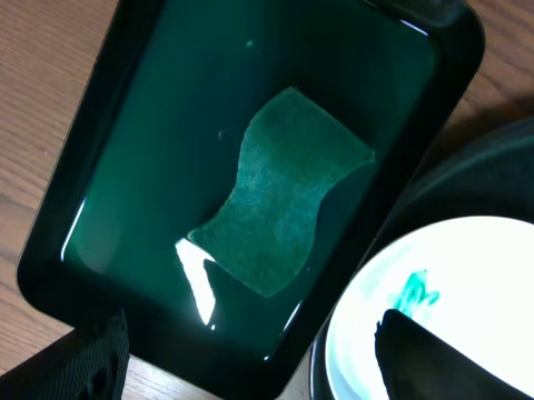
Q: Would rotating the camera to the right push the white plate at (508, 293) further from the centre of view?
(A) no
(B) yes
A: A
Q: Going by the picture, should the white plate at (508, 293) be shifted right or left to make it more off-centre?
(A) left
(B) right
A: B
